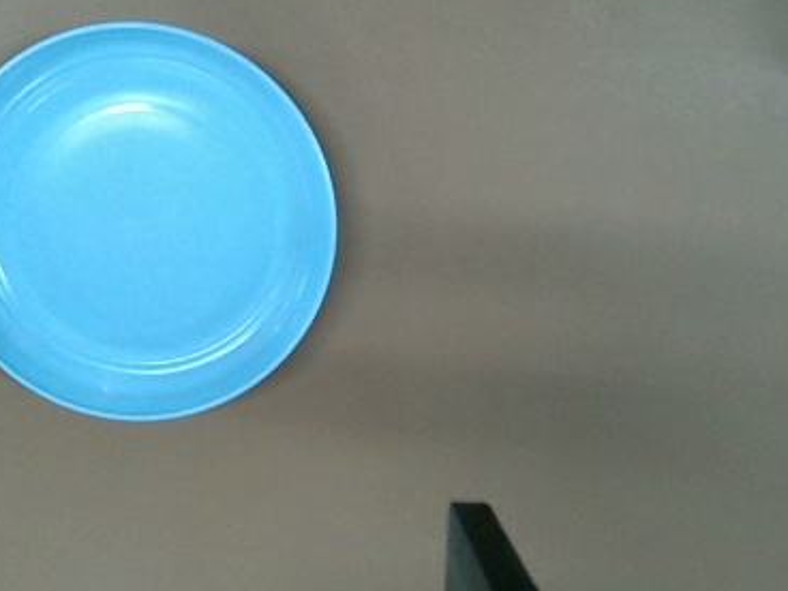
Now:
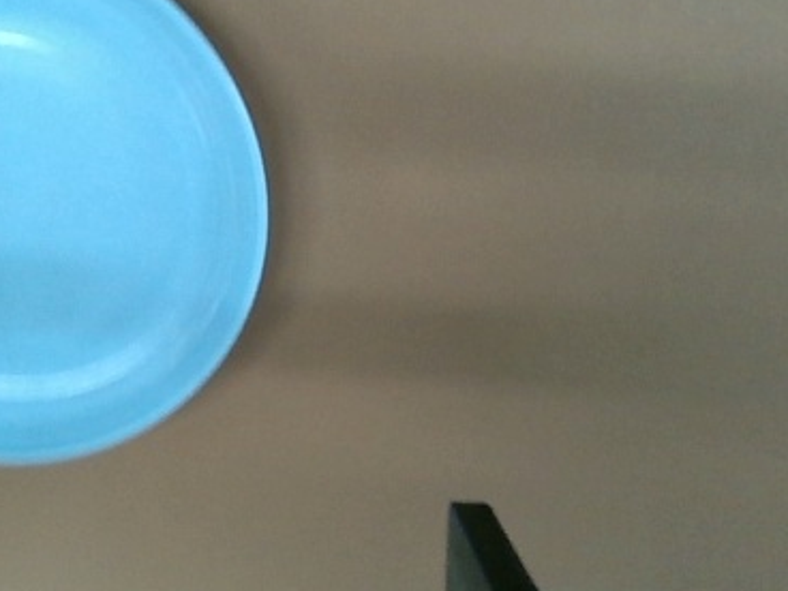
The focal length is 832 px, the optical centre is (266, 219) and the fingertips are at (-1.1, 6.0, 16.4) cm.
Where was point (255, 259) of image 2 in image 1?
[323, 276]
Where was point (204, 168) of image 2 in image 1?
[290, 205]
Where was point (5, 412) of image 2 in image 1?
[130, 383]
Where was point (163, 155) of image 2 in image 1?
[260, 194]
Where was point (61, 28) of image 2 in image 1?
[194, 102]
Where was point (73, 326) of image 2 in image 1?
[184, 319]
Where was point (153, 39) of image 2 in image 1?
[260, 112]
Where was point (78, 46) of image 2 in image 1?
[205, 114]
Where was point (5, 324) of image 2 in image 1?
[134, 316]
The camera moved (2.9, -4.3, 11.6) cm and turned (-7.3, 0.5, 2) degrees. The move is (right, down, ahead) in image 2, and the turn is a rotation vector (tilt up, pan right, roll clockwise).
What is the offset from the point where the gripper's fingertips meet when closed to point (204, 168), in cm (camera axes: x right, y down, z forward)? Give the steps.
Same point in image 1: (290, 205)
Lens distortion: small
Corrected for the turn = (290, 205) rotated by (7.3, -0.5, -2) degrees = (281, 97)
Parallax in x = 281 − 204 = 77 px
Pixels from centre = 281 − 266 = 15 px
Depth = (focal length × move right − pixels from centre × move ahead) ÷ parallax = (832 × 2.9 − 15 × 11.6) ÷ 77 = (2412.8 − 174) ÷ 77 = 2238.8 ÷ 77 = 29.1 cm
Right of the camera = (x − centre x) × depth ÷ focal length = (204 − 266) × 29.1 ÷ 832 = -2.2 cm
Down from the camera = (y − centre y) × depth ÷ focal length = (168 − 219) × 29.1 ÷ 832 = -1.8 cm
From the fingertips = (right, down, depth) − fingertips = (-2.2, -1.8, 29.1) − (-1.1, 6.0, 16.4) = (-1.1, -7.8, 12.7) cm
Between the fingers? no
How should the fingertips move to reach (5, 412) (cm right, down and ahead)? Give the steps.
Same point in image 1: (130, 383)
Lens distortion: small
Corrected for the turn = (130, 383) rotated by (7.3, -0.5, -2) degrees = (129, 280)
Parallax in y = 280 − 412 = -132 px
Pixels from centre = 280 − 219 = 61 px
Depth = (focal length × move down − pixels from centre × move ahead) ÷ parallax = (832 × (-4.3) − 61 × 11.6) ÷ (-132) = (-3577.6 − 707.6) ÷ (-132) = -4285.2 ÷ (-132) = 32.5 cm
Right of the camera = (x − centre x) × depth ÷ focal length = (5 − 266) × 32.5 ÷ 832 = -10.2 cm
Down from the camera = (y − centre y) × depth ÷ focal length = (412 − 219) × 32.5 ÷ 832 = 7.5 cm
From the fingertips = (right, down, depth) − fingertips = (-10.2, 7.5, 32.5) − (-1.1, 6.0, 16.4) = (-9.1, 1.5, 16.1) cm
Between the fingers? no
